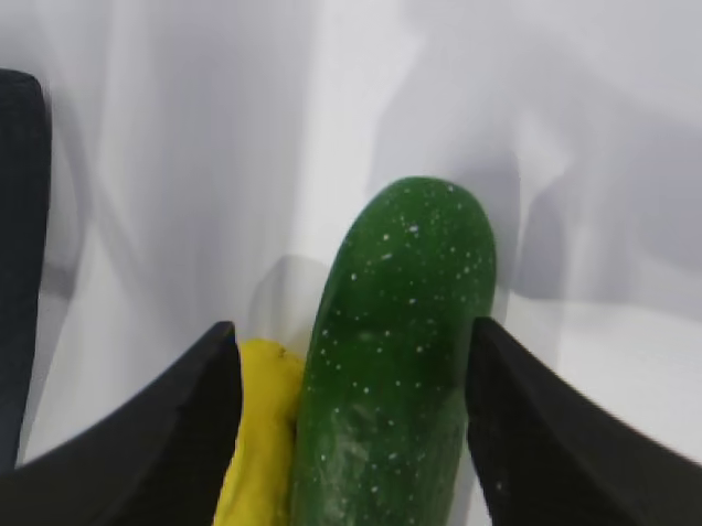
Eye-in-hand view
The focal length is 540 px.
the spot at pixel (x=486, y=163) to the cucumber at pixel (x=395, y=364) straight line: 2.4 inches
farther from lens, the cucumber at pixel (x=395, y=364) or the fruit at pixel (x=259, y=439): the fruit
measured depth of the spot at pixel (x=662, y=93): 4.8 inches
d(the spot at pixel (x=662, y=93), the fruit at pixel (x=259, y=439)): 5.1 inches
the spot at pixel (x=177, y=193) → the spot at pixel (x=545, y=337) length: 5.7 inches
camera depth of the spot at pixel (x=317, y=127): 6.9 inches
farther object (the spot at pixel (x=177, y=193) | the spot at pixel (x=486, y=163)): the spot at pixel (x=177, y=193)
